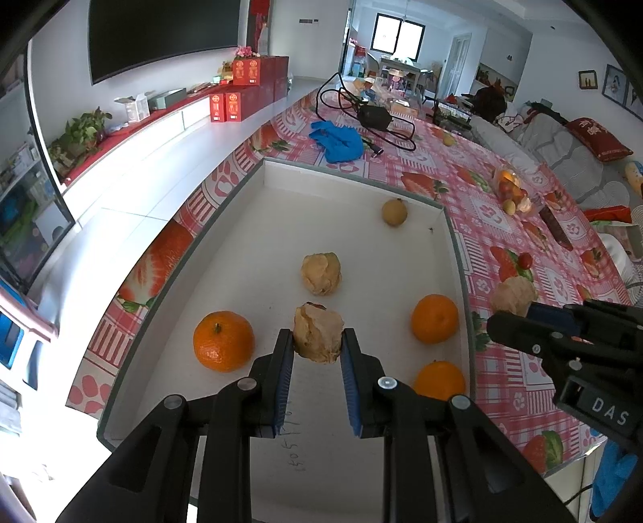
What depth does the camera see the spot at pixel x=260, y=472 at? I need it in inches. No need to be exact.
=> approximately 4 in
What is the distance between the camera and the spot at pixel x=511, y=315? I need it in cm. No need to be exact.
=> approximately 10 cm
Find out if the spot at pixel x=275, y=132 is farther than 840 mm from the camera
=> no
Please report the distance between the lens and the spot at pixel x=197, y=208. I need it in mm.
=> approximately 204 mm
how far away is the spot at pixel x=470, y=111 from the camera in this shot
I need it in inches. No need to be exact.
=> approximately 71 in
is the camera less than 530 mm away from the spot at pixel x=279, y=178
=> yes
